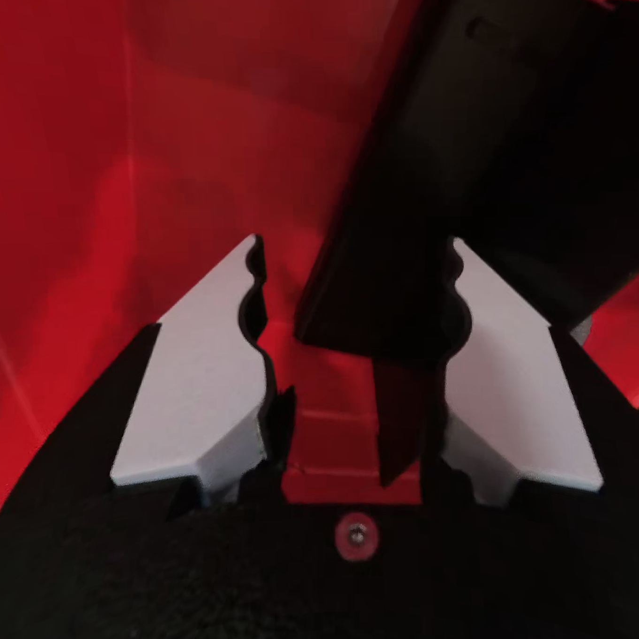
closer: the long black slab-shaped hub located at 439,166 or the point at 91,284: long black slab-shaped hub located at 439,166
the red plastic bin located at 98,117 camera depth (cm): 12
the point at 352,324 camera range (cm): 19
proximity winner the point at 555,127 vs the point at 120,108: point at 555,127
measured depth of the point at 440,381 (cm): 8
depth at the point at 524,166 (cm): 12
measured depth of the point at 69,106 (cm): 10
